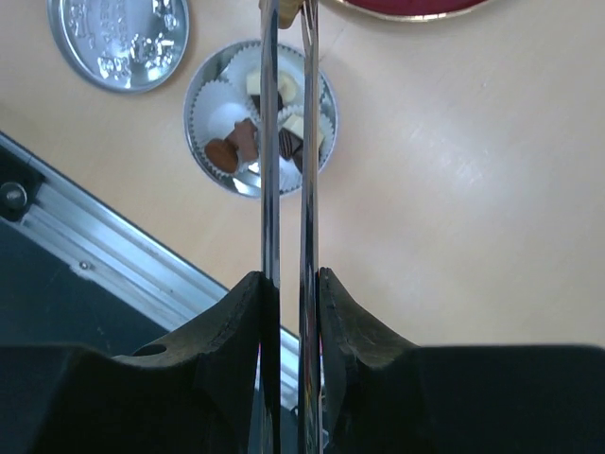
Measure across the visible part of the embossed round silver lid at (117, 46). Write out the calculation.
Physical span ≈ 12.9 cm
Opposite edges: (58, 46), (185, 46)
Apparent span = 185 − 58 = 127 px
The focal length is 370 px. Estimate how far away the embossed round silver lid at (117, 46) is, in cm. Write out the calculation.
Distance from the camera = focal length × physical span ÷ apparent span = 370 × 12.9 ÷ 127 = 37.6 cm
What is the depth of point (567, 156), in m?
0.366
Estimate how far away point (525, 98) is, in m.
0.354
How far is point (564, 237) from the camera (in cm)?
39.0
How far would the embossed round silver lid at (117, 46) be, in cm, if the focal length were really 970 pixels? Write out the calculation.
Distance from the camera = focal length × physical span ÷ apparent span = 970 × 12.9 ÷ 127 = 98.5 cm
